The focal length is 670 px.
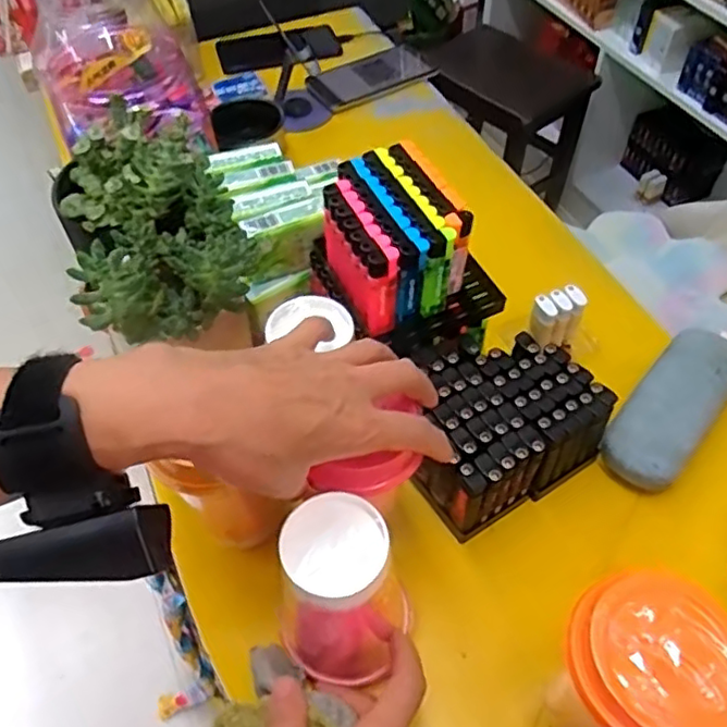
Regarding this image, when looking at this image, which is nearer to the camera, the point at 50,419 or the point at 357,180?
the point at 50,419

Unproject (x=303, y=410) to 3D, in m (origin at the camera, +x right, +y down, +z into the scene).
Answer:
(-0.027, 0.021, 0.304)

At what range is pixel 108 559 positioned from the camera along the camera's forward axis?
27.8cm

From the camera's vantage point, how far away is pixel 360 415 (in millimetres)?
324

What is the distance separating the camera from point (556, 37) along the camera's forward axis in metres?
1.857

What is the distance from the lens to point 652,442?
0.481 metres

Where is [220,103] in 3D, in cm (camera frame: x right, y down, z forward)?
(-16.3, -29.5, 76.6)

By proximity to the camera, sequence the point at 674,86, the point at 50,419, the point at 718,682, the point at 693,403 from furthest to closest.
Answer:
the point at 674,86 → the point at 693,403 → the point at 718,682 → the point at 50,419

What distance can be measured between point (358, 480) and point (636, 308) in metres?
0.496

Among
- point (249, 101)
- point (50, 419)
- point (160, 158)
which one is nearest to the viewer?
point (50, 419)

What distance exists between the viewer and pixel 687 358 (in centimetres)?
52.8

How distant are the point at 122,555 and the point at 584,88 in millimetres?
1562

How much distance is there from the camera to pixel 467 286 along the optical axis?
19.77 inches

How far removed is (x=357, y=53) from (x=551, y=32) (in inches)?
47.93

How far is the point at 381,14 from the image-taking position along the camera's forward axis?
106.4 cm

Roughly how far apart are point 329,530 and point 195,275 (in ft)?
0.563

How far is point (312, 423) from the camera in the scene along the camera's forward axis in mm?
305

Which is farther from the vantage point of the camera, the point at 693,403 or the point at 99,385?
the point at 693,403

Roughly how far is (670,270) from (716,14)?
585 millimetres

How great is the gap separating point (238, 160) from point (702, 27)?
122.0 centimetres

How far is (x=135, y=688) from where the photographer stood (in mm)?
1247

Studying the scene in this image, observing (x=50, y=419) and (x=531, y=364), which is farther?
(x=531, y=364)

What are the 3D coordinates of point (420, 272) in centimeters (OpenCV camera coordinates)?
(3.8, -6.1, 45.3)
